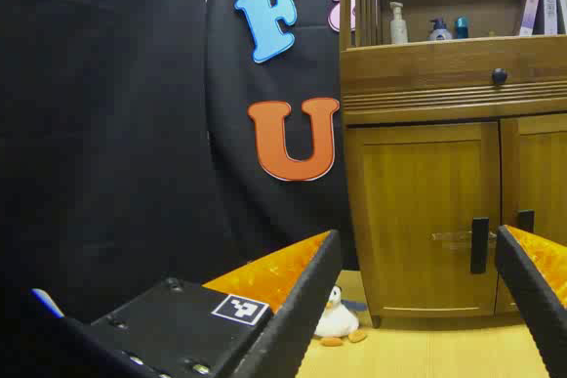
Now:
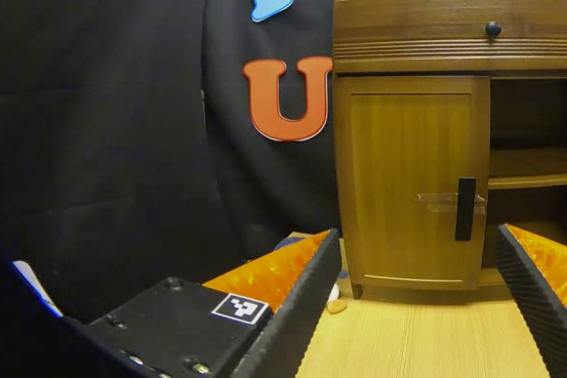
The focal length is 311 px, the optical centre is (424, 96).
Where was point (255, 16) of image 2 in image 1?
[256, 57]
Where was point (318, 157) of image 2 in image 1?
[327, 195]
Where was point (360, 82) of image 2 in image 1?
[371, 133]
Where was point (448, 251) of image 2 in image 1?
[464, 283]
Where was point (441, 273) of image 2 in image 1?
[458, 302]
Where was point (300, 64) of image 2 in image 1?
[304, 106]
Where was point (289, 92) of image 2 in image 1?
[295, 133]
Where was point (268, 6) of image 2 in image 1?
[269, 46]
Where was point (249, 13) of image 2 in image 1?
[250, 53]
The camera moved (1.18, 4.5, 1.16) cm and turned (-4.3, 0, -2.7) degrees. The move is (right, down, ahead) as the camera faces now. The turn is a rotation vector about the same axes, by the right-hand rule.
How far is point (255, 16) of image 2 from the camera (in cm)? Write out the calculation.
Same point in image 1: (256, 57)
Lens distortion: too large to triangulate
Depth by eye: about 77.4 cm
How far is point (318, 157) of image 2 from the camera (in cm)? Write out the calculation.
Same point in image 1: (327, 195)
Lens distortion: too large to triangulate
Depth by eye: about 80.6 cm
